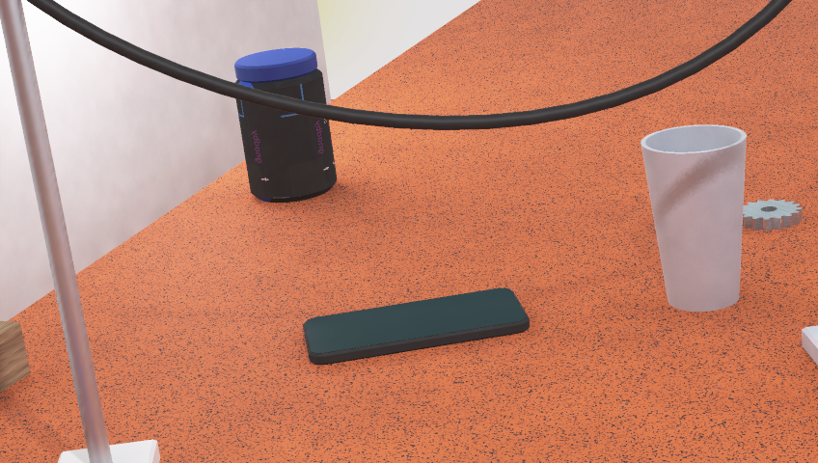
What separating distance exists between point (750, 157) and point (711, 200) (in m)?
0.36

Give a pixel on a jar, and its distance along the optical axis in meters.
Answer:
(284,138), 1.339 meters

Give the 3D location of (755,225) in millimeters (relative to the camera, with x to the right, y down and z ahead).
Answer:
(258, -5, 1146)

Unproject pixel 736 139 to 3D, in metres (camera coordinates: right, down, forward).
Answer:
(0.213, -0.060, 1.005)

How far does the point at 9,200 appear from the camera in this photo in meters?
1.61

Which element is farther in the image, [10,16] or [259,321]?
[259,321]

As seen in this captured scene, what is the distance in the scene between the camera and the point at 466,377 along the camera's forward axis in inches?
37.54

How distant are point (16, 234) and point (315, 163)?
427mm

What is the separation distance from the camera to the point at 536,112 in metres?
0.81

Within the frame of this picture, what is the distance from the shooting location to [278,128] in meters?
1.34

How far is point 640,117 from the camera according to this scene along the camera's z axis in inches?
59.00

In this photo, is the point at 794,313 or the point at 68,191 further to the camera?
the point at 68,191

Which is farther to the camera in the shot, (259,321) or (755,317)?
(259,321)

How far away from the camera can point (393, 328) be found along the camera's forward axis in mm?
1024

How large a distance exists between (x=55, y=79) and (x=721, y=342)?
0.96 meters

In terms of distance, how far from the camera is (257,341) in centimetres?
105.3

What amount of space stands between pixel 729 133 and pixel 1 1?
1.577 feet

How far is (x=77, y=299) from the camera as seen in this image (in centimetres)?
82.6

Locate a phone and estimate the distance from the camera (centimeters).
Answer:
[414, 326], 102.3 centimeters
